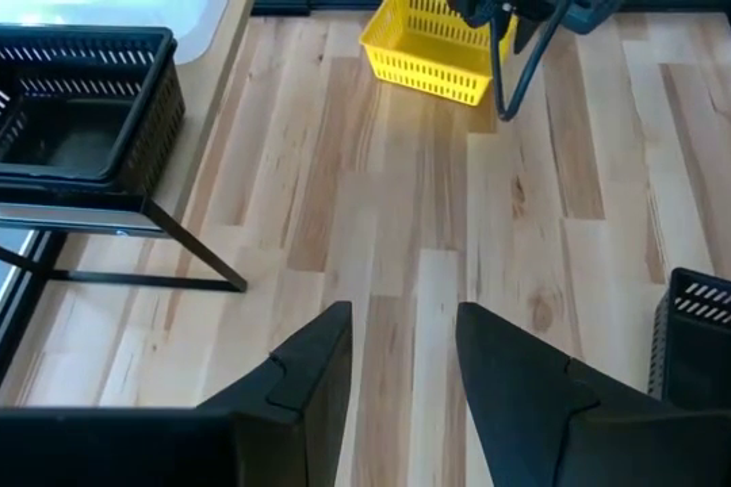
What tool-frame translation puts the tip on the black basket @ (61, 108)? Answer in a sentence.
The TCP reaches the black basket @ (61, 108) after a tool-frame translation of 9.5 inches to the left, 1.7 inches up and 9.4 inches forward.
